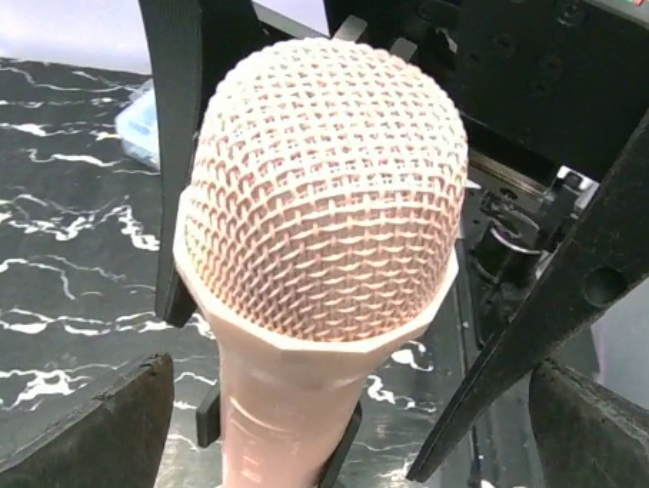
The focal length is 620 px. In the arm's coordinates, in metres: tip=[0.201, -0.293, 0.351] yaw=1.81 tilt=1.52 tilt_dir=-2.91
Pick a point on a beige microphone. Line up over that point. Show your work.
Beige microphone: pixel (320, 202)
Spot straight below the gripper: (347, 367)
Gap right in the image: about -0.013 m
Gap up in the image: about -0.011 m (as if seen from straight overhead; perspective puts the point's pixel above the landing spot)
Image right, in the arm's axes = (cos(yaw), sin(yaw)) = (cos(1.81), sin(1.81)) = (-0.237, 0.972)
Image up, in the arm's axes = (-sin(yaw), cos(yaw)) = (-0.972, -0.237)
Move = gap right * image right + gap up * image up = -0.013 * (-0.237, 0.972) + (-0.011) * (-0.972, -0.237) = (0.014, -0.010) m
New position = tip + move = (0.201, -0.293) + (0.014, -0.010) = (0.215, -0.303) m
Distance to move = sqrt(0.014^2 + (-0.010)^2) = 0.017 m
Already lined up (within 0.02 m)? 0.017 < 0.02, so yes
